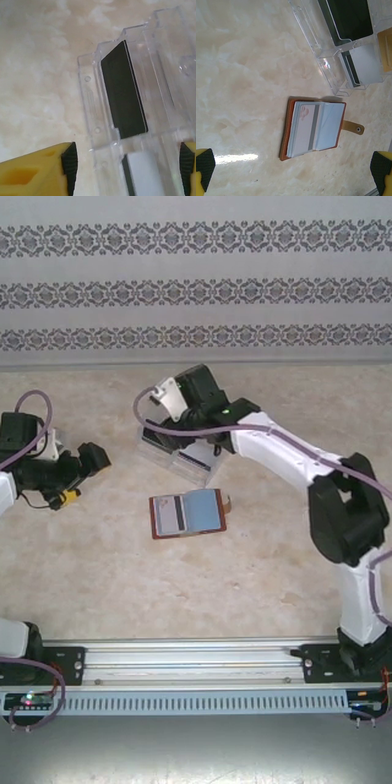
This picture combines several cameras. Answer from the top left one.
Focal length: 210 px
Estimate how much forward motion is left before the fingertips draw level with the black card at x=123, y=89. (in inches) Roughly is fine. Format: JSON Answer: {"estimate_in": 4}
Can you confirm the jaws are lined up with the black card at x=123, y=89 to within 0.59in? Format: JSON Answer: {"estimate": false}
